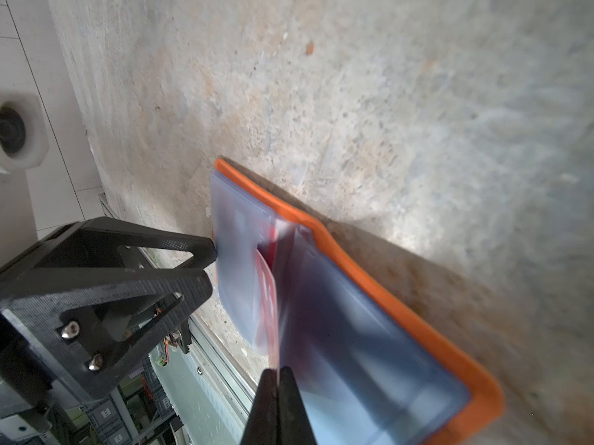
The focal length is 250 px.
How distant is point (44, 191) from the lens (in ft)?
1.46

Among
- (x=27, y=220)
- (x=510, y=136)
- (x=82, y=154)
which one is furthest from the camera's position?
(x=82, y=154)

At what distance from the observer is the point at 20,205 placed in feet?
0.39

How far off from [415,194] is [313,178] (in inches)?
1.49

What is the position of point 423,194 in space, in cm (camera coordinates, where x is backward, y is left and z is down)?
(-7.5, -3.5, -0.7)

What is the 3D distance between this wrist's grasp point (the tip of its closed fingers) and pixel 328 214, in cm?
6.4

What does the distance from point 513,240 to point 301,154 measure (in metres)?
0.07

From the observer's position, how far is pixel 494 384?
0.232 feet

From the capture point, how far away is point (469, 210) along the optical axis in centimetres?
6.9

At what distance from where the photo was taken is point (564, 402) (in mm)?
65

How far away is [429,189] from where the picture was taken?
7.4 cm

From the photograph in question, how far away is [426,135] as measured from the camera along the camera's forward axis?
7.1cm

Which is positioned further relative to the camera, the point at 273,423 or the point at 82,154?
the point at 82,154

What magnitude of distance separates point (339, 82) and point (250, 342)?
0.454 ft

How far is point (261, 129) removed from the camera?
0.11 m

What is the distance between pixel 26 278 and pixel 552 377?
0.18 meters

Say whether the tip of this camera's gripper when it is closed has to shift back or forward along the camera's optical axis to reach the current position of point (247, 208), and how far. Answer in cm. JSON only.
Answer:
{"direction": "forward", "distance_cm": 3.6}

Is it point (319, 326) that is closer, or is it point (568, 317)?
point (568, 317)

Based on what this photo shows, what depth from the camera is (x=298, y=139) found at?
100 millimetres

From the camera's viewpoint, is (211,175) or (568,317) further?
(211,175)

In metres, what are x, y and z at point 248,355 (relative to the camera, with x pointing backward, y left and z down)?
(-0.193, 0.040, 0.101)

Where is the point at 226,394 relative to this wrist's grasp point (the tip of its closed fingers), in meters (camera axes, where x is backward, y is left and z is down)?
(-0.160, 0.065, 0.116)

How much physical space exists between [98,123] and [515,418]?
18.03 inches

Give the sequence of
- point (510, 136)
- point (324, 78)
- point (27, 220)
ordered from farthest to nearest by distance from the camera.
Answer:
point (27, 220) → point (324, 78) → point (510, 136)

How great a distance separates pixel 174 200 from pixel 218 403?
22.6cm

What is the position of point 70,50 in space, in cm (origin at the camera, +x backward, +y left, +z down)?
(-32.1, 30.4, -21.6)

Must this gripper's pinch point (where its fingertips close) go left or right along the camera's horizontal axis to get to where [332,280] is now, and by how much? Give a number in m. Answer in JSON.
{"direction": "right", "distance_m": 0.023}
